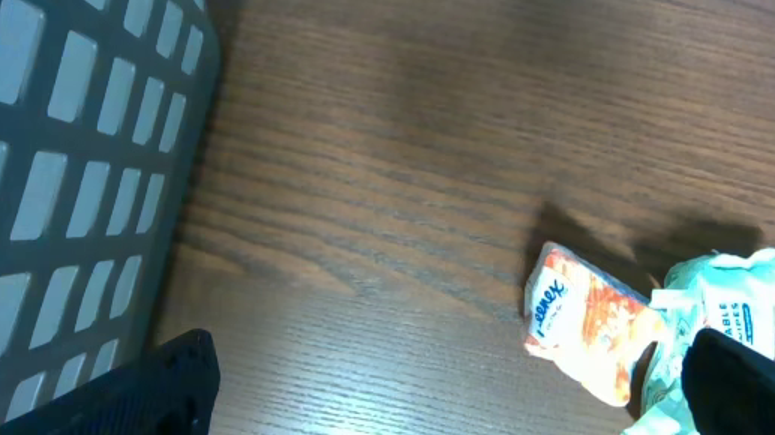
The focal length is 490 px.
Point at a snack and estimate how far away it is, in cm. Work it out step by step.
Pixel: (597, 326)
Edge pixels: (526, 289), (639, 358)
Apparent size = sqrt((639 - 526)**2 + (358 - 289)**2) = 132 px
Real size ~ 5.8 cm
Distance = focal length * real size / apparent size = 490 * 5.8 / 132 = 21.5 cm
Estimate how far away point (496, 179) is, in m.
0.263
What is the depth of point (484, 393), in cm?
25.2
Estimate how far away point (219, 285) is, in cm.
25.5
